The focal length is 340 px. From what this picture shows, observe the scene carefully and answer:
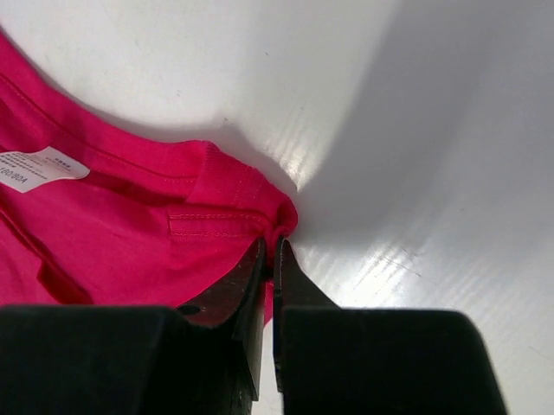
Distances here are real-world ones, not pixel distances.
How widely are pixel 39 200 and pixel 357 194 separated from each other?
0.164 meters

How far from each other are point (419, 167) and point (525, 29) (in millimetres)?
52

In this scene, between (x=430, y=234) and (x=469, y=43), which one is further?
(x=430, y=234)

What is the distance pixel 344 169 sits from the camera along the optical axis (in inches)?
5.34

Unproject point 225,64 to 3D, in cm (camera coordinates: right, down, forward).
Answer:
(-2.3, -5.6, 13.3)

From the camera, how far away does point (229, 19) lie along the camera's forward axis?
126mm

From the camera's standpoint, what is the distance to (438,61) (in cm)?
11.3

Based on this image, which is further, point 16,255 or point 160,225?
point 16,255

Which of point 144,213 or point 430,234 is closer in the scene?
point 430,234

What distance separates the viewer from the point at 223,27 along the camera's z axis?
0.421 ft

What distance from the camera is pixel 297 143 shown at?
0.137 metres

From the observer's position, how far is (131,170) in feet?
0.524

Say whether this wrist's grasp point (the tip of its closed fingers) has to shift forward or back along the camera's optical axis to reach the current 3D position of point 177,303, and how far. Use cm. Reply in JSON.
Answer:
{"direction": "forward", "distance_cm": 2.9}

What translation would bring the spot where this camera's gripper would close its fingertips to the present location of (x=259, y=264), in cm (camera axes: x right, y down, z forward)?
(-0.3, 0.1, -3.5)

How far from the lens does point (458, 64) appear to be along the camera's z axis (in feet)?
0.366

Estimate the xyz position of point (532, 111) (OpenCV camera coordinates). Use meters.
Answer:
(0.082, -0.031, 0.110)

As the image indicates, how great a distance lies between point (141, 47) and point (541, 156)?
6.19 inches

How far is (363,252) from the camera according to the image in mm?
147

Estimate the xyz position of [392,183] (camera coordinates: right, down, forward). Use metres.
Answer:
(0.042, -0.009, 0.132)

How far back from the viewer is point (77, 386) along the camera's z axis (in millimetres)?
30

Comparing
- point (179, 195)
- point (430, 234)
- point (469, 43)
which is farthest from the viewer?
point (179, 195)

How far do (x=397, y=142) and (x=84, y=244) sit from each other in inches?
6.57

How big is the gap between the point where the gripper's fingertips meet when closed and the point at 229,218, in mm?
23

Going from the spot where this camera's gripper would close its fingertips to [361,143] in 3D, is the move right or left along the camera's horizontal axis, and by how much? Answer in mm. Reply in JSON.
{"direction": "right", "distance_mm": 35}

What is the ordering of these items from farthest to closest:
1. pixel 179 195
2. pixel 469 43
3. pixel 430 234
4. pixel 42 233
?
1. pixel 42 233
2. pixel 179 195
3. pixel 430 234
4. pixel 469 43

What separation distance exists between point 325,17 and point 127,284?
0.163m

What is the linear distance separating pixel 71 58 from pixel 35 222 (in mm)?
95
